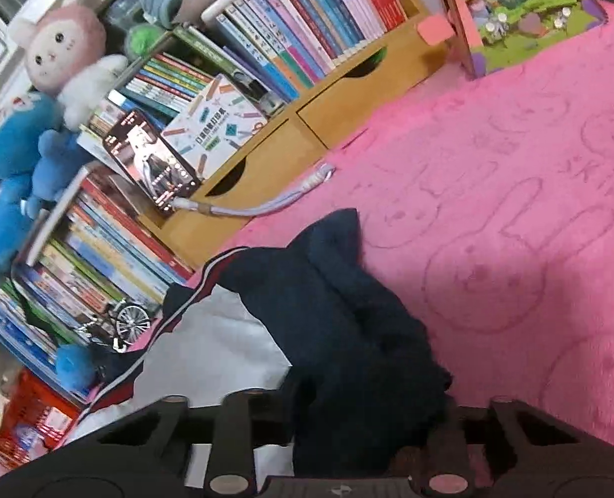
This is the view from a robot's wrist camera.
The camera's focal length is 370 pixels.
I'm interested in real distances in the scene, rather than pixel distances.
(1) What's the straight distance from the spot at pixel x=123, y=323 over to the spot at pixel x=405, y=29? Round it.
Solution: 60 cm
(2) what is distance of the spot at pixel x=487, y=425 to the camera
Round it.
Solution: 7 cm
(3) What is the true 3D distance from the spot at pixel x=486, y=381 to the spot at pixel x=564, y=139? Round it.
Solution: 16 cm
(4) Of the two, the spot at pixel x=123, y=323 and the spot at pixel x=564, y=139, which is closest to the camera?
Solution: the spot at pixel x=564, y=139
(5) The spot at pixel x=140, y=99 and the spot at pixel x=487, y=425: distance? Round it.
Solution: 57 cm
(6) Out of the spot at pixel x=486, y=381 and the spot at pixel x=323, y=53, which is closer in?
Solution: the spot at pixel x=486, y=381
